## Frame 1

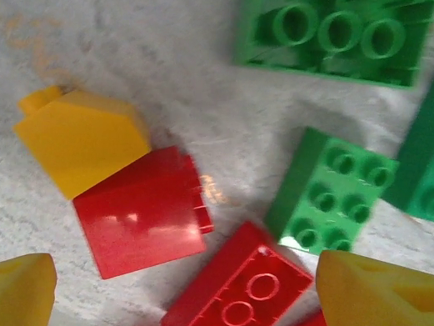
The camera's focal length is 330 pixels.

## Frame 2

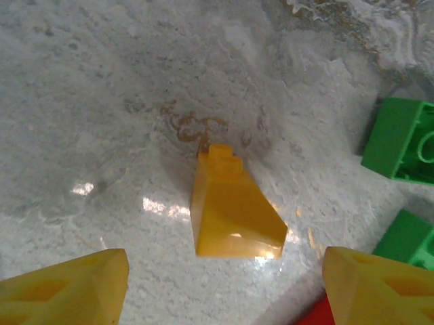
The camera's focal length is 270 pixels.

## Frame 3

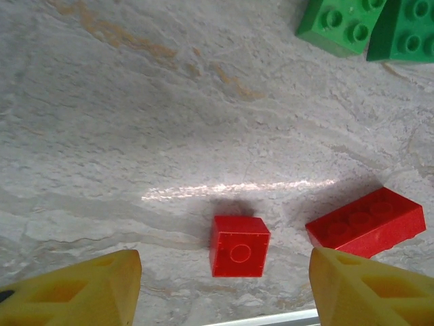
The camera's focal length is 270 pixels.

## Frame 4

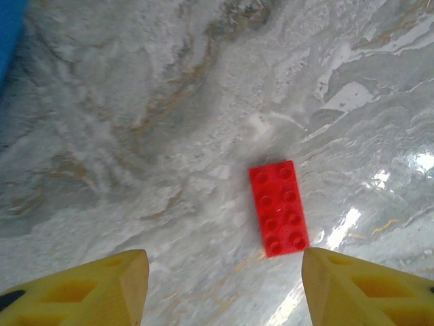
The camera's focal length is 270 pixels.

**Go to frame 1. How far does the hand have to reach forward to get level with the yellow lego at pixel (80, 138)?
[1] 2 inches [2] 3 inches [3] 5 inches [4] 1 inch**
4

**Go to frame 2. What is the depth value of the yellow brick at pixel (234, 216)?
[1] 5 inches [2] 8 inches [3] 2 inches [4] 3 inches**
4

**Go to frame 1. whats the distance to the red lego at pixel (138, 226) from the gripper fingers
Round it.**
1 inch

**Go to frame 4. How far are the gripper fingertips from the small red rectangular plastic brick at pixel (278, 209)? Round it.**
4 inches

